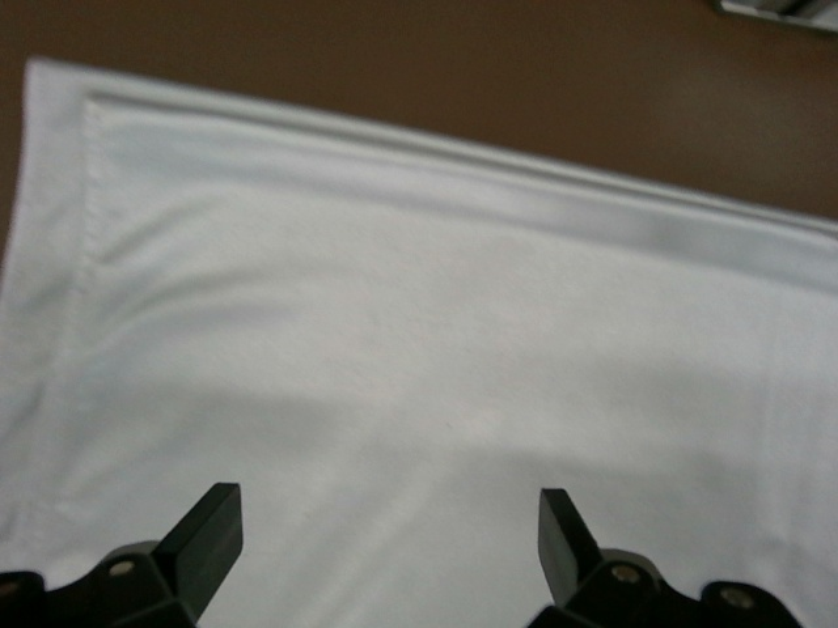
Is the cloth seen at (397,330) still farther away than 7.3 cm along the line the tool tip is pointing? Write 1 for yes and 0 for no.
1
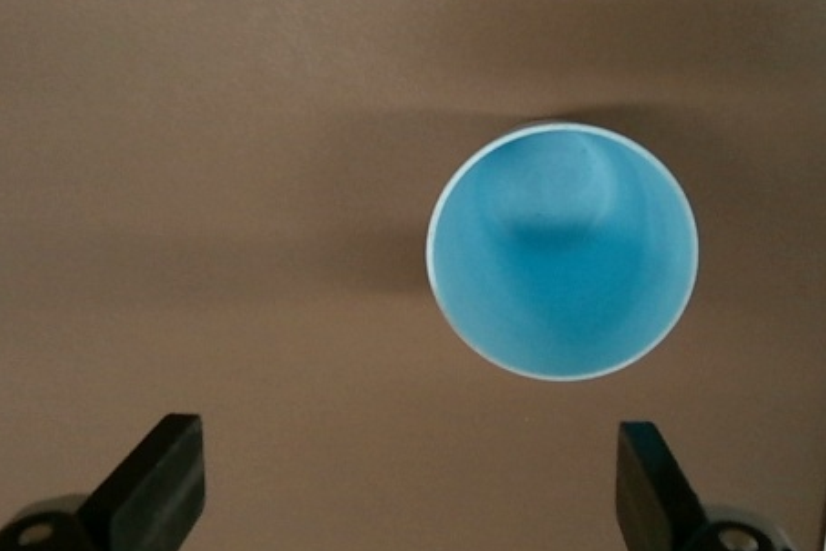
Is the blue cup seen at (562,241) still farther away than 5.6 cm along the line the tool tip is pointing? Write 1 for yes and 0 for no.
1
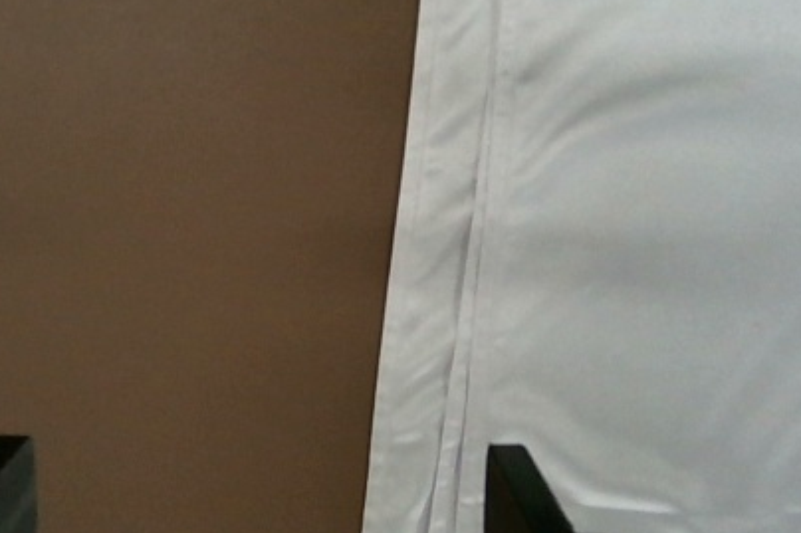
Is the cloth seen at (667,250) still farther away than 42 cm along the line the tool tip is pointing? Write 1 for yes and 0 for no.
0
